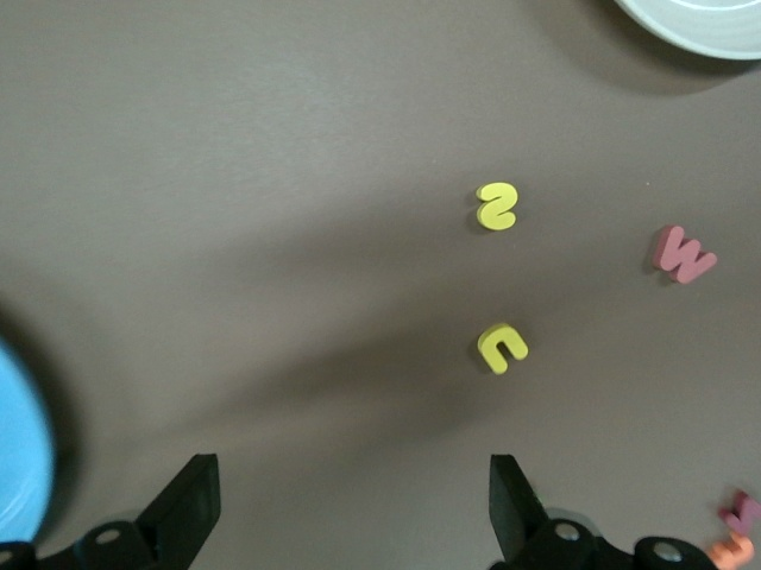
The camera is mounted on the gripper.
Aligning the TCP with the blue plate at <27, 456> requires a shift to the left.
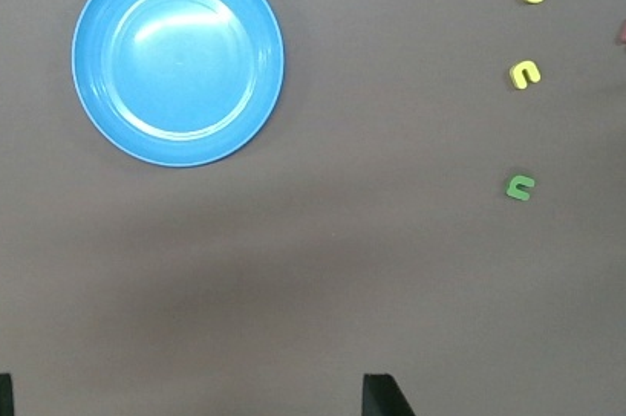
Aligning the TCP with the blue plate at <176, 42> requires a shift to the left.
